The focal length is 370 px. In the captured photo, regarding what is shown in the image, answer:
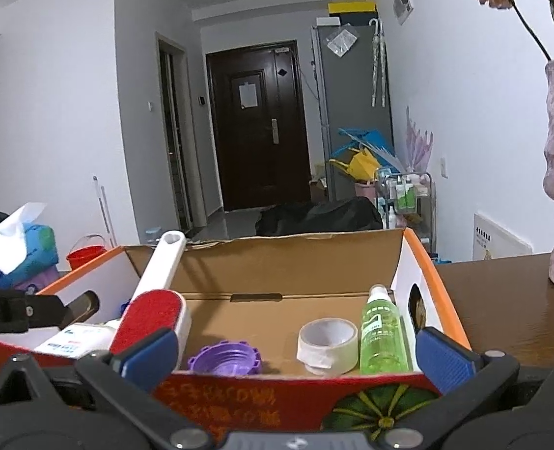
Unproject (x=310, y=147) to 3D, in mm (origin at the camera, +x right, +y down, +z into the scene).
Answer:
(406, -970, 4496)

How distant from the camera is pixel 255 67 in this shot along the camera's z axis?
4304 millimetres

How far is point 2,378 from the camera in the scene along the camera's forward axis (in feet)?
0.211

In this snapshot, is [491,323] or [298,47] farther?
[298,47]

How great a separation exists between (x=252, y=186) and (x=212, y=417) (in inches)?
179.52

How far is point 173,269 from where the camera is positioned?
344 mm

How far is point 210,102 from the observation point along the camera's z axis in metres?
4.460

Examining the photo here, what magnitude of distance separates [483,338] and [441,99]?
1499 millimetres

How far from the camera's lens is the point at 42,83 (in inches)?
93.61

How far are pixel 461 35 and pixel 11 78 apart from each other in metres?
3.318

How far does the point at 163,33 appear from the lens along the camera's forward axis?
3200 millimetres

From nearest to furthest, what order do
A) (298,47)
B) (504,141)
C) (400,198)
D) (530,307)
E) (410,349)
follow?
(410,349) < (530,307) < (504,141) < (400,198) < (298,47)

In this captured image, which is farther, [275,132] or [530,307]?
[275,132]

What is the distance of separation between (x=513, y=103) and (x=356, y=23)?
2157mm

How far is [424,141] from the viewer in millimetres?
1845

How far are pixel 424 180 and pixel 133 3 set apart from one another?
271.5 centimetres

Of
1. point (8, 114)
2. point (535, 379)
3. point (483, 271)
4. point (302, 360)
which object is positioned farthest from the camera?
point (8, 114)

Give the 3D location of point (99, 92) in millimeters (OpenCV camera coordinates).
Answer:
(-1334, -1001, 2385)

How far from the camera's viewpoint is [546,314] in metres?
0.265

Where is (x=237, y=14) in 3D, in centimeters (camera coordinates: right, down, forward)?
(-52.6, -267.4, 407.7)

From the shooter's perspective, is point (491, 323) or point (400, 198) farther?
point (400, 198)

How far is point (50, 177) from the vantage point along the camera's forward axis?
2550mm

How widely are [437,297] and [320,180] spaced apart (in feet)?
13.419
